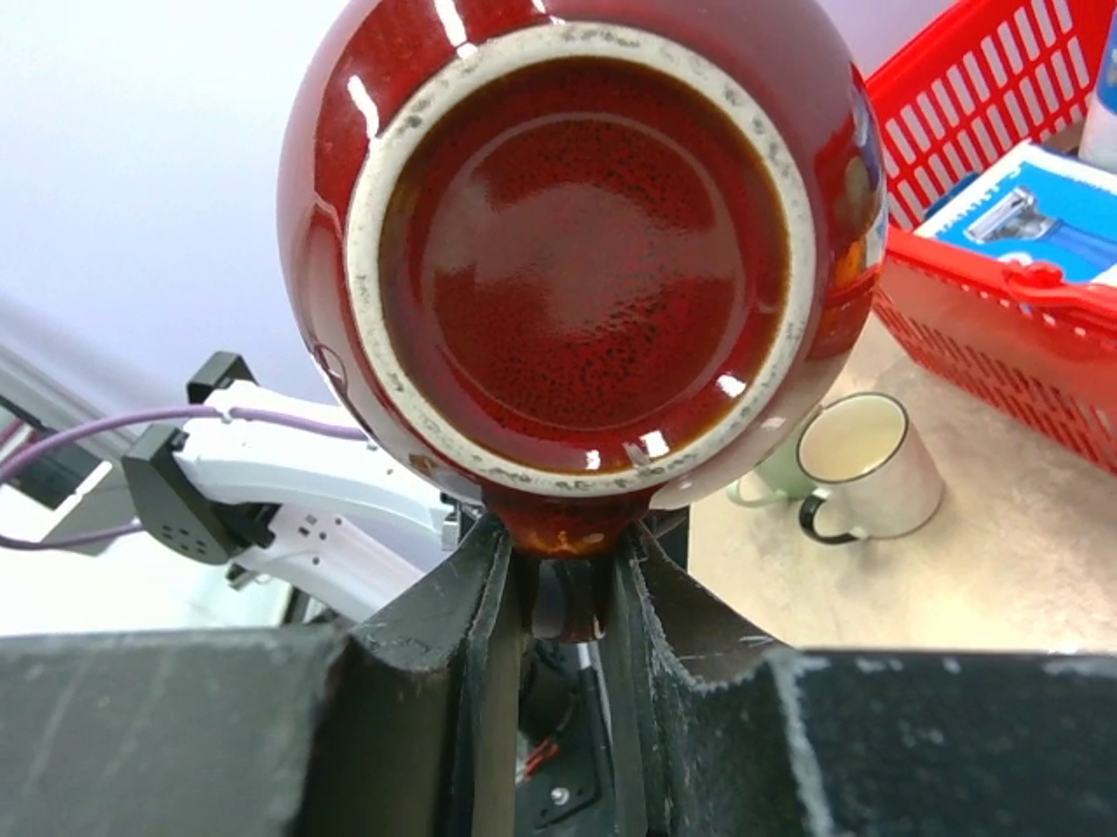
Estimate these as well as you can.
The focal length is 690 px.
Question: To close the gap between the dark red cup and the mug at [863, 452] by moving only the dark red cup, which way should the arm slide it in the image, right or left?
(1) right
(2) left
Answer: 1

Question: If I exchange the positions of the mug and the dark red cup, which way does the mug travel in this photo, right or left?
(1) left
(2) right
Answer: 1

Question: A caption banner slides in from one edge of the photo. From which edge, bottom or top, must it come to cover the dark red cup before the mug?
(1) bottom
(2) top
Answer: 2

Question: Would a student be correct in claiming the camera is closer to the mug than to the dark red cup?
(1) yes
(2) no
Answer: 2

